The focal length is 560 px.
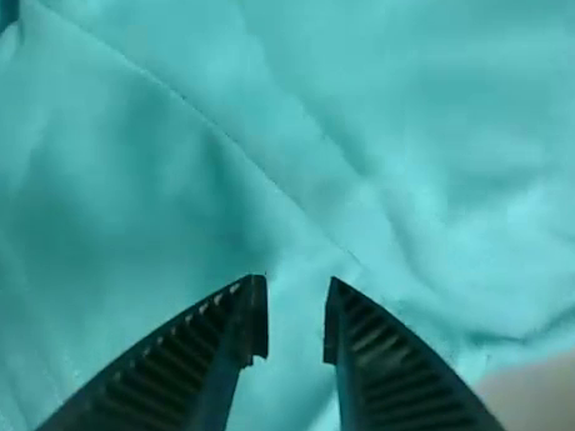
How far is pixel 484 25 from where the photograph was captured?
0.150 meters

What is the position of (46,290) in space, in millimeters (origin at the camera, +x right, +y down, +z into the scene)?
(-59, 19, 141)

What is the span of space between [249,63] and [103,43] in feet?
0.114

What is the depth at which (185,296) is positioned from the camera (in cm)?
14.8

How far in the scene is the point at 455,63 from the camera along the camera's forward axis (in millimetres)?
151

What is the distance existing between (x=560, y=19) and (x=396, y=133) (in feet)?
0.183

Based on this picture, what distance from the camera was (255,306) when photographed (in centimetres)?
12.2

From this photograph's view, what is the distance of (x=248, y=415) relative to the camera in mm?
156

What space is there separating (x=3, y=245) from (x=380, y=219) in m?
0.095

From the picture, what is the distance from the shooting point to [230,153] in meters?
0.144

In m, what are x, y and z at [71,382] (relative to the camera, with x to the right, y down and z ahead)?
(-0.055, 0.043, 0.146)

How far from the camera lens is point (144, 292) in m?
0.146

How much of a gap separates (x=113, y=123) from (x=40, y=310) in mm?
50

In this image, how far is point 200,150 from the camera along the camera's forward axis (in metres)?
0.142

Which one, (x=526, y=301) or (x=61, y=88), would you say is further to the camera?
(x=526, y=301)

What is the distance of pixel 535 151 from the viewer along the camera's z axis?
0.159m

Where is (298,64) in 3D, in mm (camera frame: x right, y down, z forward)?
(3, -39, 144)

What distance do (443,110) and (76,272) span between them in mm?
104

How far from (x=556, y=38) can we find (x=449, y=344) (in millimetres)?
91
